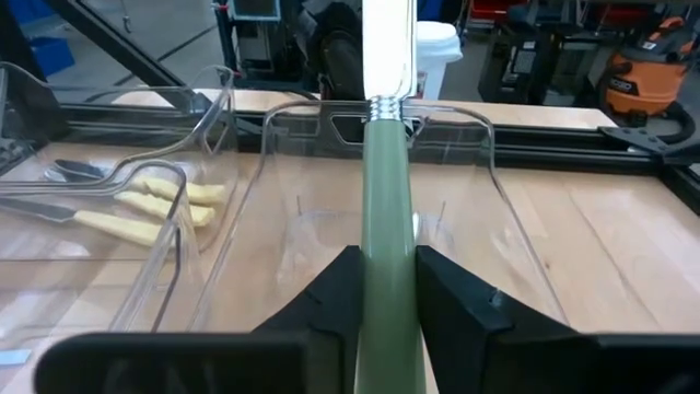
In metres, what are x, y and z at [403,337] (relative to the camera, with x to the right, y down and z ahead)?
(0.013, 0.034, 0.087)

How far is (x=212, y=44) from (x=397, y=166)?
13.108 ft

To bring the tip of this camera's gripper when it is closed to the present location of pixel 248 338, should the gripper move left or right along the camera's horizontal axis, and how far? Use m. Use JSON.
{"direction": "left", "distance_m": 0.021}

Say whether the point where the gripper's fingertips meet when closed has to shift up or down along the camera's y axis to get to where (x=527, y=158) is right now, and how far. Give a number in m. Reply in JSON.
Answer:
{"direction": "up", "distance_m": 0.064}

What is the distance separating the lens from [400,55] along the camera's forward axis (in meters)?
0.111

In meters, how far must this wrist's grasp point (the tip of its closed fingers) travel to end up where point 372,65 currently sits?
0.061

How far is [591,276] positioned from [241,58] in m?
2.607

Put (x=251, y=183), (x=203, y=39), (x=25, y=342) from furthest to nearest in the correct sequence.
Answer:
(x=203, y=39) → (x=251, y=183) → (x=25, y=342)

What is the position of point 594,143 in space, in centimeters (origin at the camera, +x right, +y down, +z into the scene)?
(28.8, -6.6, 41.7)

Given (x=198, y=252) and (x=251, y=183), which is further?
(x=251, y=183)

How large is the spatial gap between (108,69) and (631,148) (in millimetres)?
3695

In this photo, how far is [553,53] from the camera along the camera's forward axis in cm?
221.2

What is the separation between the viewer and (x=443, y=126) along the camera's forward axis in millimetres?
405

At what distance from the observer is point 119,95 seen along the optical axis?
48.5 cm

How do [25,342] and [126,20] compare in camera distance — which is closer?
[25,342]

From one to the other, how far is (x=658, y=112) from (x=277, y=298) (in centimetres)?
296.7

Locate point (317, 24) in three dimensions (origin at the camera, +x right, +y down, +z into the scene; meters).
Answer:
(-0.030, -0.156, 0.315)

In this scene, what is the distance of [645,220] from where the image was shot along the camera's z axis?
1.084 ft

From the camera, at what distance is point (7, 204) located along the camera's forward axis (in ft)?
1.089

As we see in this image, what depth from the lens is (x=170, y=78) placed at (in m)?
0.377

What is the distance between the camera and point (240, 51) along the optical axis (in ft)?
8.008

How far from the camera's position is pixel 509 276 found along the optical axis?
0.276 metres

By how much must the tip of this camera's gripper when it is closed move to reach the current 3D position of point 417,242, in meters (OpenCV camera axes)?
(0.047, 0.019, 0.202)

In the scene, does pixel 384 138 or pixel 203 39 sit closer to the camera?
pixel 384 138

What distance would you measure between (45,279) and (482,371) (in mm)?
328

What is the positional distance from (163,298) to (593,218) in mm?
375

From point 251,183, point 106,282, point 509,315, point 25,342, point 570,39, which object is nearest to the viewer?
point 509,315
